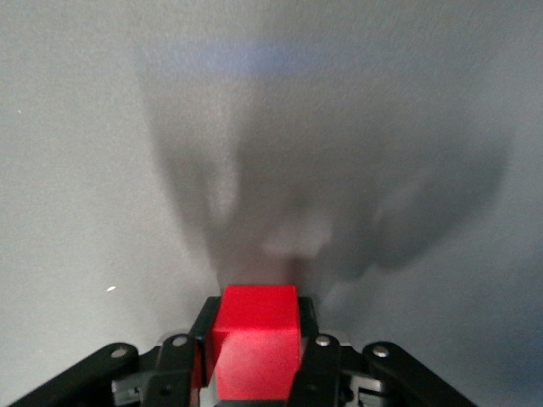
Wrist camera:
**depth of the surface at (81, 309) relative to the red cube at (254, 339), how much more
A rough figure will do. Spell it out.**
Four centimetres

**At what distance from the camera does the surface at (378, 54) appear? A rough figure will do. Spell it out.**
Eleven centimetres

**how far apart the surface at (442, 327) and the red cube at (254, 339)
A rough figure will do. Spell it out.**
Ten centimetres

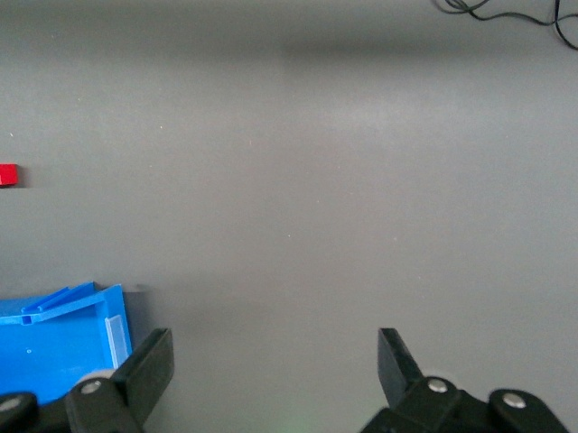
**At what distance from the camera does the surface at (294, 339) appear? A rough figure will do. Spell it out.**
Sixty-six centimetres

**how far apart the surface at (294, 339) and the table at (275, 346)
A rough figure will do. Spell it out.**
Four centimetres

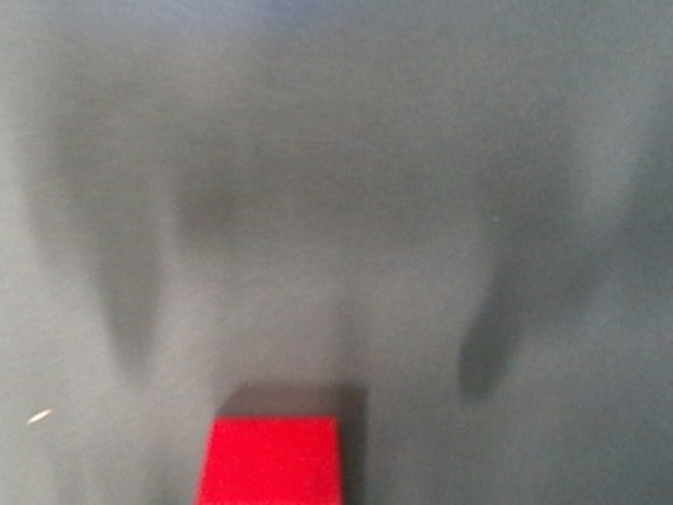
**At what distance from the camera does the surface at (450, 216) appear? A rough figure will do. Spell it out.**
Fifteen centimetres

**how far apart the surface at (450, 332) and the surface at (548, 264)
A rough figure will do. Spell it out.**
Three centimetres

